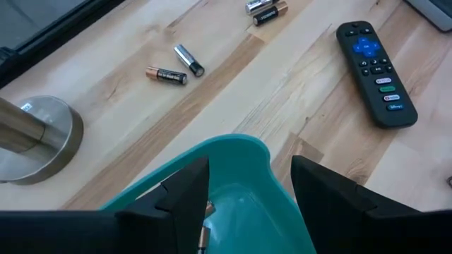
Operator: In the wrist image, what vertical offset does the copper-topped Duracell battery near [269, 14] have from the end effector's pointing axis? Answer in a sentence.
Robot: Nudge it 9.5 cm up.
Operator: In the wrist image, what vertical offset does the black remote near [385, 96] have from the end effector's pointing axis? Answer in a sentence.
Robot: Nudge it 0.9 cm up.
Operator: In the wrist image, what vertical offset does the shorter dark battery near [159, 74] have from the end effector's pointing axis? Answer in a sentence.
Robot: Nudge it 2.4 cm up.
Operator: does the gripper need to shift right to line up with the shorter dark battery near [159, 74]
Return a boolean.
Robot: False
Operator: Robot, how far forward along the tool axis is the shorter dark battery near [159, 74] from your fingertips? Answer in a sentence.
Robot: It's 17.9 cm.
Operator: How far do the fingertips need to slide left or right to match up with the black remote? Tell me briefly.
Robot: 14.5 cm right or so.
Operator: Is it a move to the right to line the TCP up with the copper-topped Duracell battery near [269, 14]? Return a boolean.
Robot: True
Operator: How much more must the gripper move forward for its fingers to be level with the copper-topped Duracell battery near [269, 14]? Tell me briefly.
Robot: About 23.5 cm.
